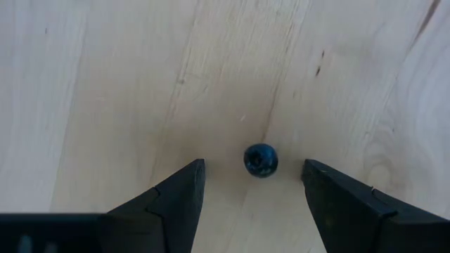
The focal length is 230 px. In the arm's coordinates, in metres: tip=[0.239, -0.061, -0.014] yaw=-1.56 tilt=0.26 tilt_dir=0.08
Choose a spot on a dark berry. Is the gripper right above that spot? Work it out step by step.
Dark berry: pixel (261, 161)
Where the gripper would land: (248, 168)
Error right in the picture: about 0.005 m
Error up in the picture: about 0.005 m
Picture right, in the arm's axes = (cos(yaw), sin(yaw)) = (cos(-1.56), sin(-1.56)) = (0.011, -1.000)
Picture up, in the arm's axes = (-sin(yaw), cos(yaw)) = (1.000, 0.011)
Move = error right * picture right + error up * picture up = 0.005 * (0.011, -1.000) + 0.005 * (1.000, 0.011) = (0.005, -0.005) m
New position = tip + move = (0.239, -0.061) + (0.005, -0.005) = (0.244, -0.066) m
Distance to move = sqrt(0.005^2 + (-0.005)^2) = 0.007 m
Lined up (within 0.02 m)? 0.007 < 0.02, so yes
